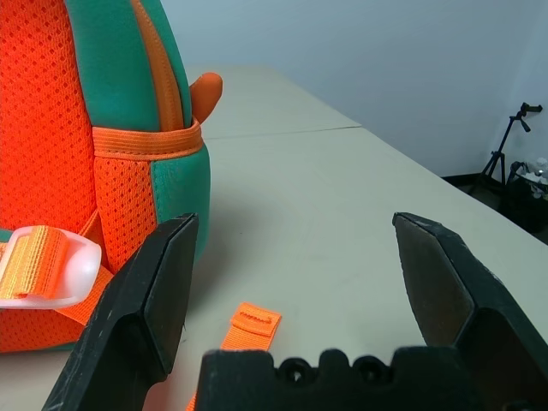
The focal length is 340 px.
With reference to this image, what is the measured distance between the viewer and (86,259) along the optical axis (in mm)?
128

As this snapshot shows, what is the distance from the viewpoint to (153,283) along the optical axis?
85 millimetres

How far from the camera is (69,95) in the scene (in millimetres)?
131

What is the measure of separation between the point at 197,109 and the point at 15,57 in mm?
78

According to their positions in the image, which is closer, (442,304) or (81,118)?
(442,304)

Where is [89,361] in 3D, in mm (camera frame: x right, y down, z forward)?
(-36, 31, 66)

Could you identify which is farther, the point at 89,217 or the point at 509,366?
the point at 89,217

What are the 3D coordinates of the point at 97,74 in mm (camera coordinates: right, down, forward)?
(-67, -51, 131)

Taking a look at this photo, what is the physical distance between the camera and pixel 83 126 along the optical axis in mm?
136

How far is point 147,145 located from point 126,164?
0.012 m

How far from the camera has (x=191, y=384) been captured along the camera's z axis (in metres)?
0.161

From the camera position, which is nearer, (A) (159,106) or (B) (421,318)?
(B) (421,318)

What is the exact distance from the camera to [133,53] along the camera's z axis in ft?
0.438

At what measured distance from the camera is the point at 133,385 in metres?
0.079

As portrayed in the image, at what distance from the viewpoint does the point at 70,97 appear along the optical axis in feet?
0.430

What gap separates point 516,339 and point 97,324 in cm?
8.7

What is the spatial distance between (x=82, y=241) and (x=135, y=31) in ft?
0.277
